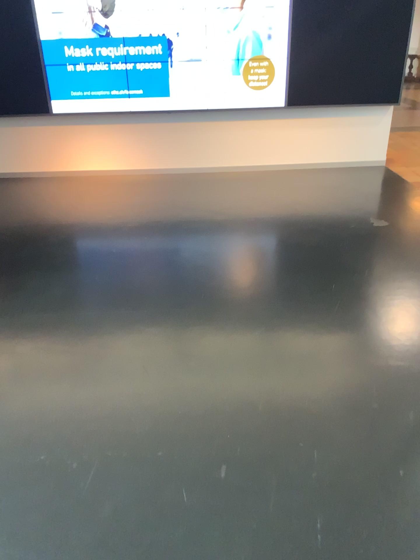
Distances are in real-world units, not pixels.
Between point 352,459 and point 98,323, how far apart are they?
190cm

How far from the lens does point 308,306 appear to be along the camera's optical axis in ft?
11.5

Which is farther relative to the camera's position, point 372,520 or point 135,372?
point 135,372

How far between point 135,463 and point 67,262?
2.43 metres

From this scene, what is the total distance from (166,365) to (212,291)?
1.00 m

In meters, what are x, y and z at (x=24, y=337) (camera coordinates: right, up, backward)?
(-1.26, -0.43, -3.17)

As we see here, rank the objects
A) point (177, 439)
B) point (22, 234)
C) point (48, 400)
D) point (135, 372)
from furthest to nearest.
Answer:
point (22, 234)
point (135, 372)
point (48, 400)
point (177, 439)

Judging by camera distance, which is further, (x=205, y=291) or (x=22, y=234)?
(x=22, y=234)

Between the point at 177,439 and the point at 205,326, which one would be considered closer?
the point at 177,439

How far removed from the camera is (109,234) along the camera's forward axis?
190 inches

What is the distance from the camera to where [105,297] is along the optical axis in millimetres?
3631

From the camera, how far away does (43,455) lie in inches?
88.5

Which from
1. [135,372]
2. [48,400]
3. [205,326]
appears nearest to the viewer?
[48,400]

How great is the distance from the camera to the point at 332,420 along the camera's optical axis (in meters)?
2.44

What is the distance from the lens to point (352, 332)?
125 inches

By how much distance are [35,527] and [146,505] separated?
46cm

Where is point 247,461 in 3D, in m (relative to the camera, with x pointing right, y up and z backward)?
(0.18, -0.89, -2.20)

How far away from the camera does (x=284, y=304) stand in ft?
11.6

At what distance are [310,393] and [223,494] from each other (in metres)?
0.82

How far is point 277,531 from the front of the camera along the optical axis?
189 cm

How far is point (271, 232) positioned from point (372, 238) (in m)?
0.99

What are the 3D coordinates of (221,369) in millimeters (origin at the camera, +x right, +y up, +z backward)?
(72, -582, -2824)

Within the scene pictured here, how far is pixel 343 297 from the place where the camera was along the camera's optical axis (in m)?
3.59
